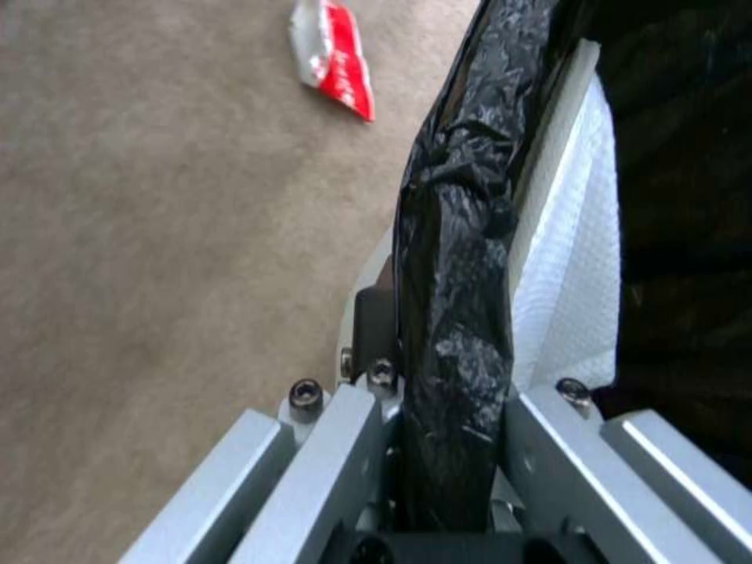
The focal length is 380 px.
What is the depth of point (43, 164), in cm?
39.2
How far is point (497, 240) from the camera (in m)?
0.10
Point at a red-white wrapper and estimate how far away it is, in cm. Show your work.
Location: (333, 58)
Opposite edges: (298, 70), (363, 53)
Size in pixels = √((363 − 298)² + (70 − 53)²) = 67 px
Real size ≈ 9.7 cm
Distance from the camera = focal length × real size / size in pixels = 380 × 9.7 / 67 = 55.0 cm
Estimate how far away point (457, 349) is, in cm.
9.8
